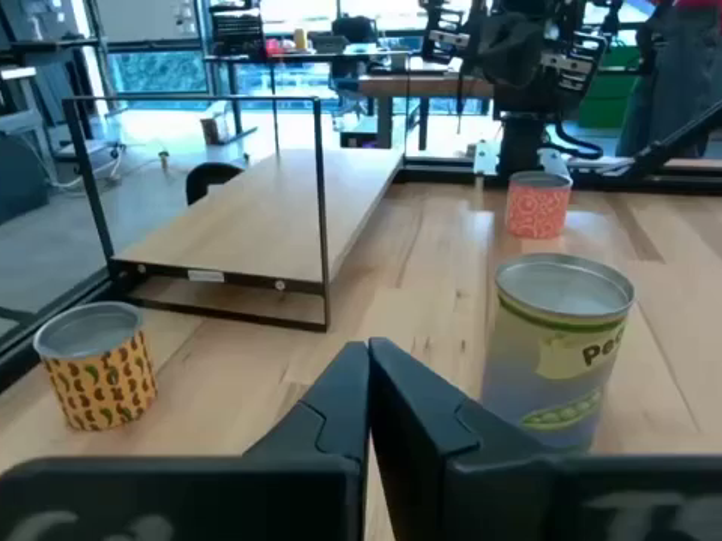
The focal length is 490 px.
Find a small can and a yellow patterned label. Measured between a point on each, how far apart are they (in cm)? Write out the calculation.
Small can: pixel (566, 295), depth ~ 23.5 cm
Yellow patterned label: pixel (576, 353), depth ~ 22.6 cm
Difference across the image ~ 2.7 cm
Depth difference = 23.5 - 22.6 = 0.9 cm
Straight-line distance = sqrt(difference across the image**2 + depth difference**2) = sqrt(2.7**2 + 0.9**2) = 2.8 cm
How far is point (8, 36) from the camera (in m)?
3.679
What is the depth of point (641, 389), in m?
0.323
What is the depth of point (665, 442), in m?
0.284
